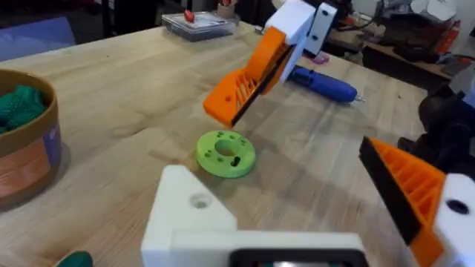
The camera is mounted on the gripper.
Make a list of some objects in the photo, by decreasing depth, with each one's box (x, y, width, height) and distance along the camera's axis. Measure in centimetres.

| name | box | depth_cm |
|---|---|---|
| brown pot | [217, 3, 18, 16] | 92.0 |
| clear plastic box | [162, 12, 74, 30] | 78.5 |
| blue electric screwdriver | [289, 66, 76, 37] | 61.3 |
| green round disc | [197, 131, 59, 47] | 41.1 |
| green fabric | [0, 85, 46, 49] | 27.4 |
| brown pot | [0, 70, 61, 139] | 26.2 |

